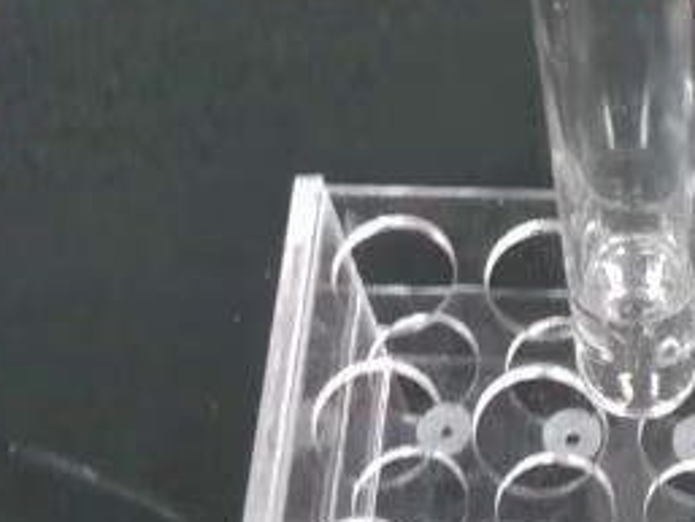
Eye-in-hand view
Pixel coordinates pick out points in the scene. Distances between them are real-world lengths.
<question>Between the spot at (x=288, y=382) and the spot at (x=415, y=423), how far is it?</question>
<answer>0.065 metres</answer>
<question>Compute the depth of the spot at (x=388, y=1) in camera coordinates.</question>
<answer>0.362 metres</answer>
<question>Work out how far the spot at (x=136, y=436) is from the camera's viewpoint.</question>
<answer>0.325 metres</answer>
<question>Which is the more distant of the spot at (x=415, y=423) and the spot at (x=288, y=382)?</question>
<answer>the spot at (x=415, y=423)</answer>
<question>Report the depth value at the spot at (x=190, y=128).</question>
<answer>0.356 metres</answer>
